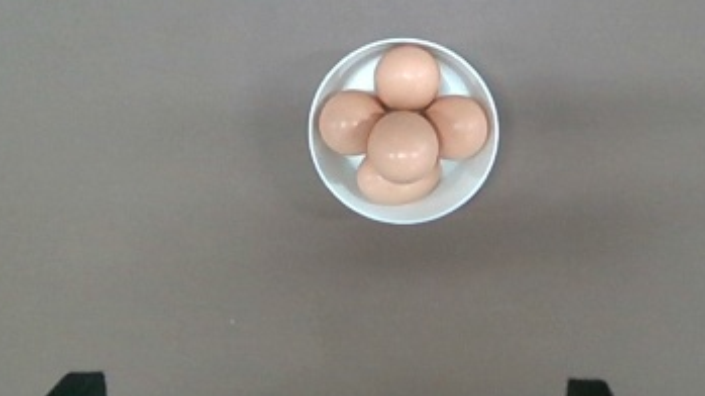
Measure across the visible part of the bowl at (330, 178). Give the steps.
Real size ≈ 12.2 cm
Opposite edges: (308, 132), (499, 132)
Size in pixels = 499 − 308 = 191 px
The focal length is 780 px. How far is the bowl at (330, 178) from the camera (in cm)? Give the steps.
Distance from the camera = focal length × real size / size in pixels = 780 × 12.2 / 191 = 49.8 cm
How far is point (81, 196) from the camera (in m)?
0.557
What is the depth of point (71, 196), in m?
0.558
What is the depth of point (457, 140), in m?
0.490
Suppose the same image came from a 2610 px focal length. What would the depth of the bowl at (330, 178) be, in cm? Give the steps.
Distance from the camera = focal length × real size / size in pixels = 2610 × 12.2 / 191 = 166.7 cm
